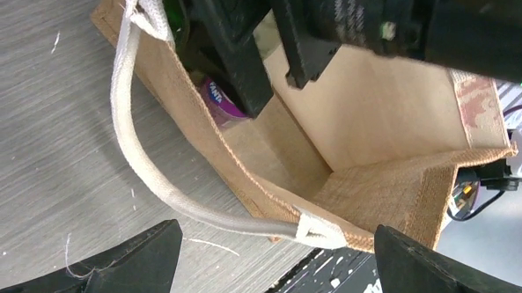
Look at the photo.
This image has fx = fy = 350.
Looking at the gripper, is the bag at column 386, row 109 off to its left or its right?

right

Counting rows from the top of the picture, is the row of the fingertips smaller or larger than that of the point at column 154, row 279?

smaller

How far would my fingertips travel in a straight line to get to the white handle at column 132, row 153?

0.184 meters

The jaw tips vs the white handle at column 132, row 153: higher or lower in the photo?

lower

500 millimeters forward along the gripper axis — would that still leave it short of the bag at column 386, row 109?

no

